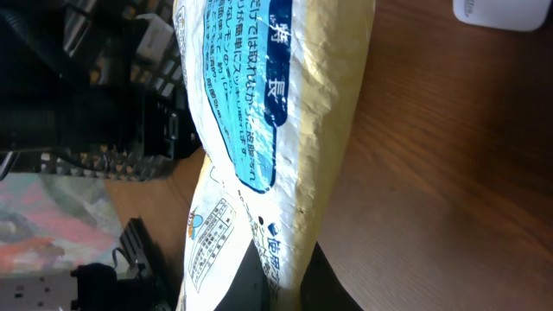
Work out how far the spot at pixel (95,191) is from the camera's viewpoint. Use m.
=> The spot at pixel (95,191) is at a depth of 0.956 meters.
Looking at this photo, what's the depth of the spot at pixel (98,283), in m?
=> The spot at pixel (98,283) appears at a camera distance of 0.436 meters.
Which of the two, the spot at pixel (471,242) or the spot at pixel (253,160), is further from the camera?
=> Checking the spot at pixel (471,242) against the spot at pixel (253,160), the farther from the camera turns out to be the spot at pixel (471,242).
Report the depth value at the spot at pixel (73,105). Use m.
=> In this image, the depth of the spot at pixel (73,105) is roughly 0.227 meters.
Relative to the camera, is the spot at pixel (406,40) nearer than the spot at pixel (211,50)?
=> no
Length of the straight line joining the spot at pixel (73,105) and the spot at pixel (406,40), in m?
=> The estimated distance from the spot at pixel (406,40) to the spot at pixel (73,105) is 0.397 meters.
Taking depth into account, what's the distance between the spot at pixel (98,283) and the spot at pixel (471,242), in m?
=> A string stretched from the spot at pixel (98,283) to the spot at pixel (471,242) would measure 0.513 meters.
